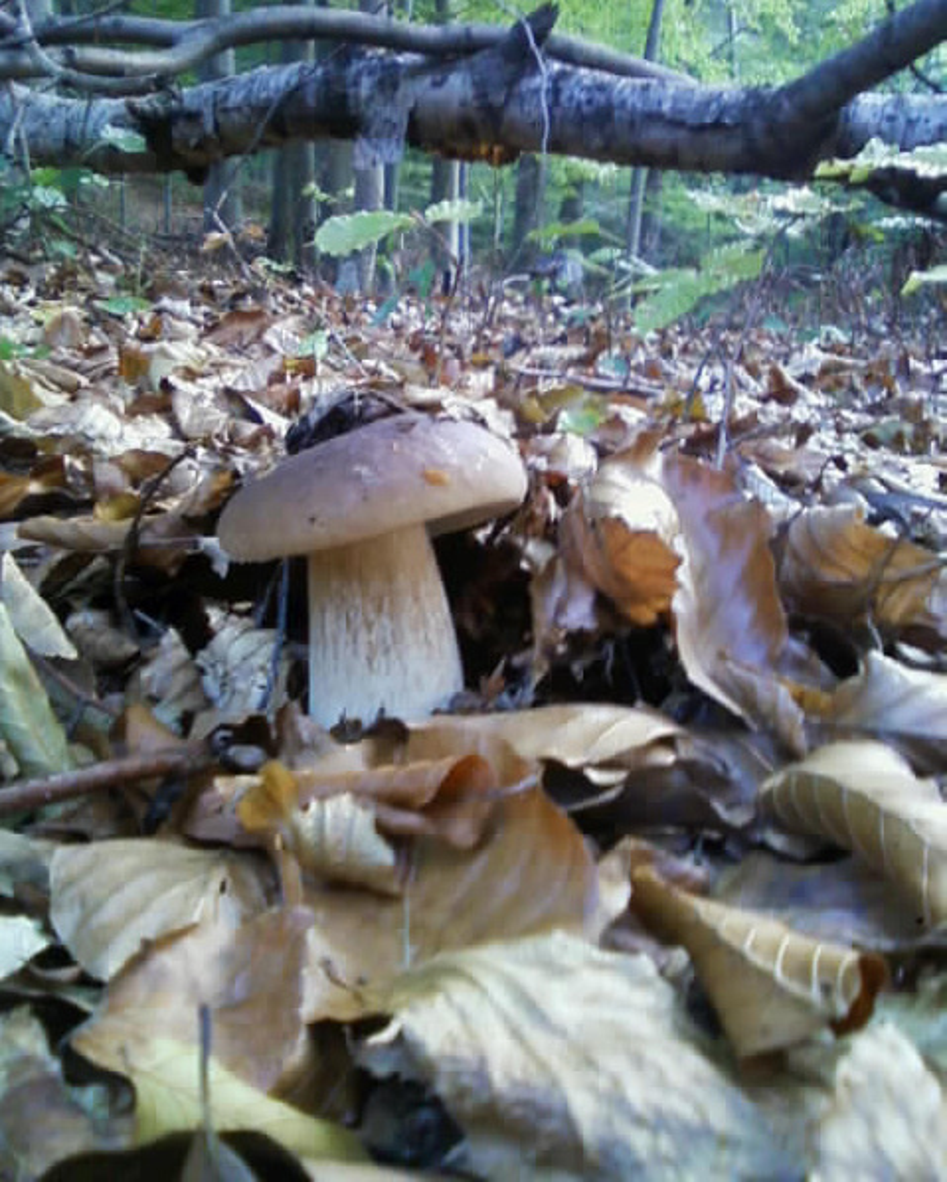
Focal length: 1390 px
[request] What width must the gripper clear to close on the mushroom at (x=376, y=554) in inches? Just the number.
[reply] 3.3
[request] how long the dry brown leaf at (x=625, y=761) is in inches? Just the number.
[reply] 3.1
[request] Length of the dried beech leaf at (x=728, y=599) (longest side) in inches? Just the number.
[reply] 3.2
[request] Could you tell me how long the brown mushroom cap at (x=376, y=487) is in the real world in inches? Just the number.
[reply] 3.1
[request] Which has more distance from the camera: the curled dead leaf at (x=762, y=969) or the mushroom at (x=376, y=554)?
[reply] mushroom
